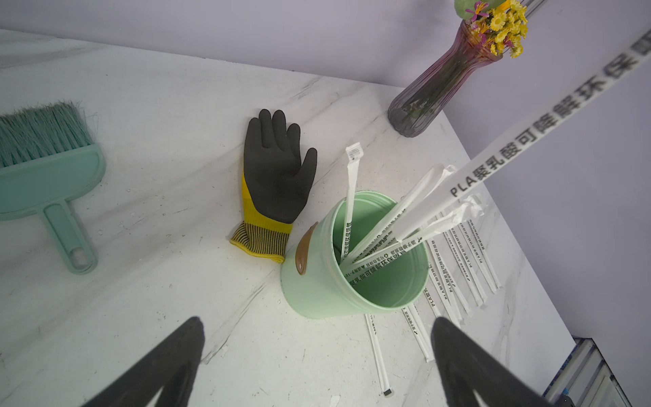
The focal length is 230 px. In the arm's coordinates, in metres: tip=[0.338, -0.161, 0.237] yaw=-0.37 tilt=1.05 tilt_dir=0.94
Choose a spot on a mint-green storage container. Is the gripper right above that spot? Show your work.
Mint-green storage container: pixel (317, 282)
Where the gripper would land: (245, 338)
Error right in the image: about 0.045 m
Error up in the image: about 0.042 m
Image right, in the arm's axes = (cos(yaw), sin(yaw)) = (cos(-0.37), sin(-0.37)) = (0.932, -0.362)
Image up, in the arm's axes = (-sin(yaw), cos(yaw)) = (0.362, 0.932)
Move = error right * image right + error up * image up = 0.045 * (0.932, -0.362) + 0.042 * (0.362, 0.932) = (0.057, 0.023) m
Goal = tip + move = (0.338, -0.161) + (0.057, 0.023) = (0.395, -0.138) m
Length of the move = sqrt(0.057^2 + 0.023^2) = 0.061 m
Lined up (within 0.02 m)? 0.061 >= 0.02, so no
